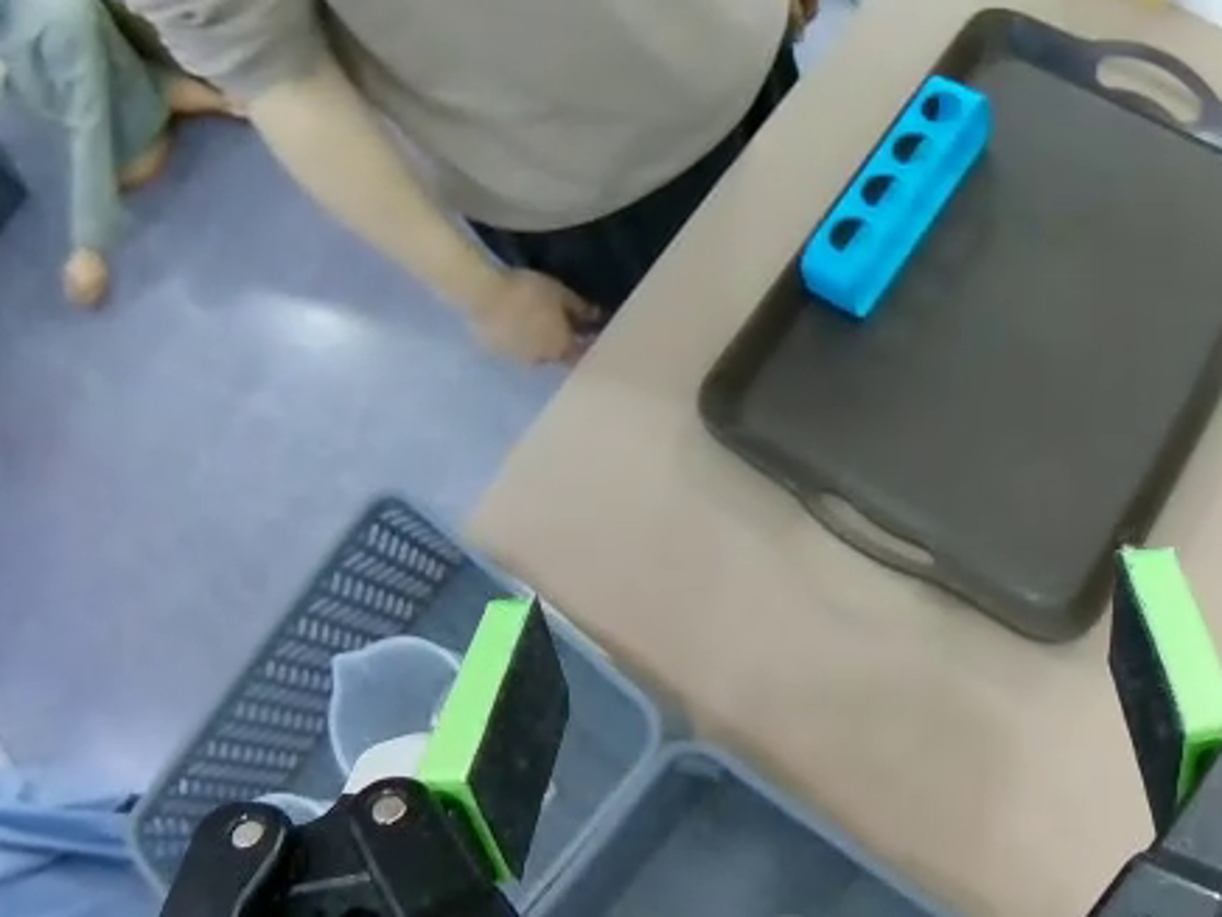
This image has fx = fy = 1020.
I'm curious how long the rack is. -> 179mm
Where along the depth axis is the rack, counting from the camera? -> 646mm
